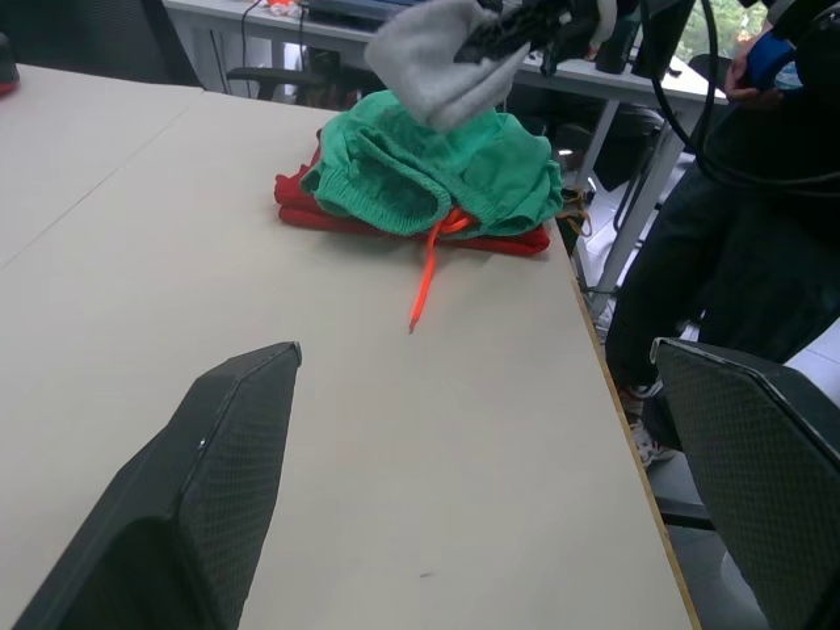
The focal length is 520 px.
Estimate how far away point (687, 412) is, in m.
0.089
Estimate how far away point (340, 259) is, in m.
0.358
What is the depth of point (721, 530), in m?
0.077
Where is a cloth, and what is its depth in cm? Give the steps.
Location: (391, 173)
Opposite edges: (324, 150), (560, 195)
Size in pixels = √((560 - 324)² + (195 - 150)²) = 240 px
Real size ≈ 18.8 cm
Depth = focal length · real size / size in pixels = 520 · 18.8 / 240 = 40.7 cm
